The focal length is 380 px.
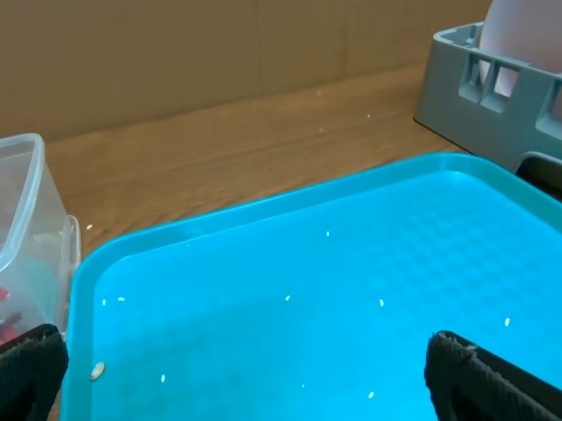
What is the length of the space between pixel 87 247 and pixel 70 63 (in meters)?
0.300

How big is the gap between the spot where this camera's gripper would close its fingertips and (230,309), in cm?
19.9

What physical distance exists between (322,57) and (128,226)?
0.419 m

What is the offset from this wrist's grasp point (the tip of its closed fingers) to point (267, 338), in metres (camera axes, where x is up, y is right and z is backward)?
(-0.056, 0.000, -0.172)

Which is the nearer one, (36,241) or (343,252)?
(36,241)

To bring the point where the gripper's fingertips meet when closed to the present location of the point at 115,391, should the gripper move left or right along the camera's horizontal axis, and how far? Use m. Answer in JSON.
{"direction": "left", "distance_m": 0.099}

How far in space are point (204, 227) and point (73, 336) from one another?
143 millimetres

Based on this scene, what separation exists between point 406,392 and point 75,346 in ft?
0.722

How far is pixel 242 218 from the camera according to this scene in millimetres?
365

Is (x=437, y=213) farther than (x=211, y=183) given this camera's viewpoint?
No

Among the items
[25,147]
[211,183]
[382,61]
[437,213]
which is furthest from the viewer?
[382,61]

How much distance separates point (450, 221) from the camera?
0.355 meters

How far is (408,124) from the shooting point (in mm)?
514

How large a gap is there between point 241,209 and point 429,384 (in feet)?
0.919

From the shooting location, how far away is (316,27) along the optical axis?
58.6 cm

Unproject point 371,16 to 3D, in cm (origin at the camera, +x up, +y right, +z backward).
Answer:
(30.3, 14.1, -60.6)

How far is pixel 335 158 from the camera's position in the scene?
1.503ft

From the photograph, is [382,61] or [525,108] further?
[382,61]

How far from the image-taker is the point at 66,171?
47.1 cm

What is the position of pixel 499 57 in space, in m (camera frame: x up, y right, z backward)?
(0.150, 0.213, -0.389)

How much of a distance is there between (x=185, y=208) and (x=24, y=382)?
1.075ft

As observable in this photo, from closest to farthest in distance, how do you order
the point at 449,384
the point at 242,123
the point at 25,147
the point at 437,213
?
the point at 449,384, the point at 25,147, the point at 437,213, the point at 242,123

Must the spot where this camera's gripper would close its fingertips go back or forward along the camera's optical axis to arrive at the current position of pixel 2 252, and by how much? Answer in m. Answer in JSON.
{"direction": "forward", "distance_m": 0.103}

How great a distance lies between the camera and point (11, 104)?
1.657 ft

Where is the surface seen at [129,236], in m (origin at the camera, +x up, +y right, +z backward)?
(-0.024, -0.139, -0.336)

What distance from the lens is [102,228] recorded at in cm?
37.7

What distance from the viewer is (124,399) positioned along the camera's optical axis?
0.769 feet
